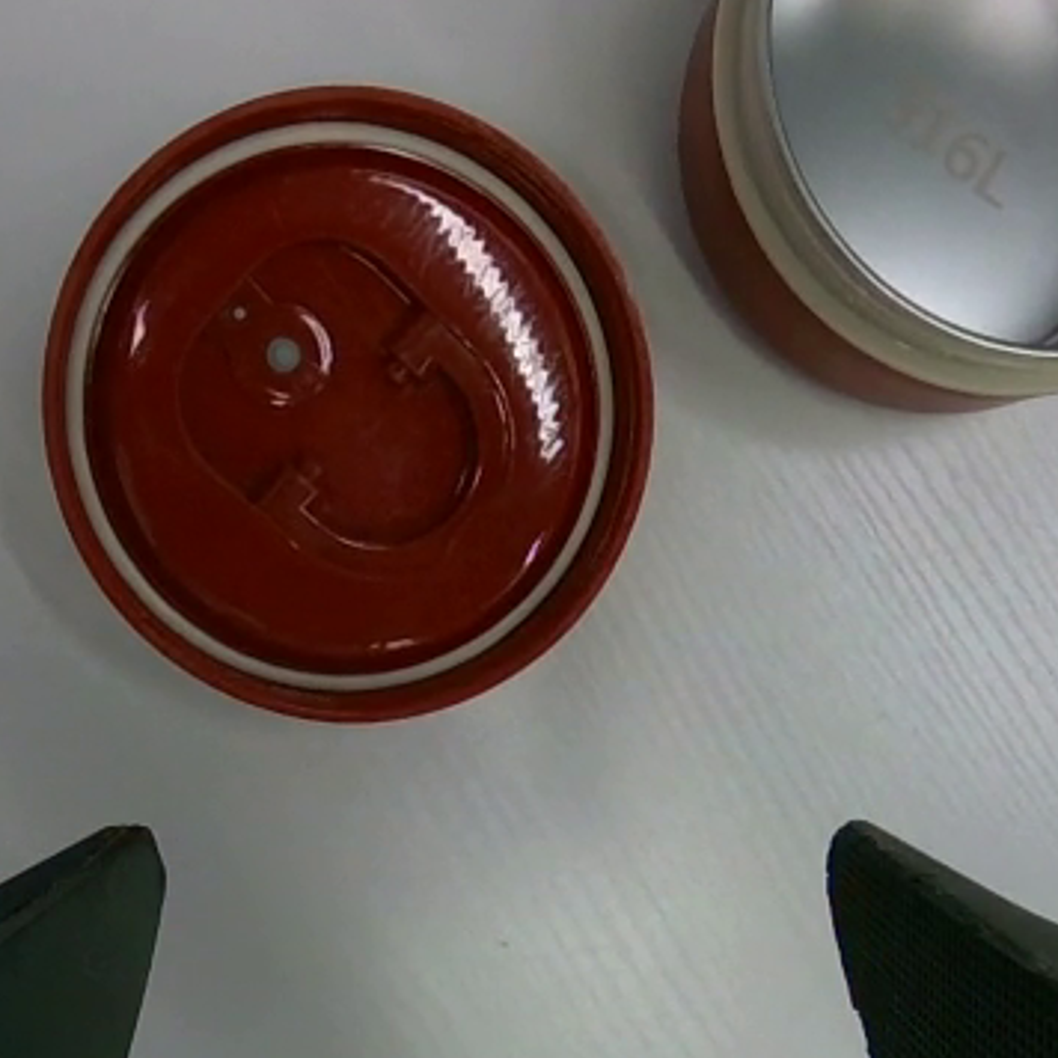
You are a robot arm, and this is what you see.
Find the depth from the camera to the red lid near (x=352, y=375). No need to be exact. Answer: approximately 23 centimeters
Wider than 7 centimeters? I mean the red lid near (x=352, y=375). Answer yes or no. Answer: yes
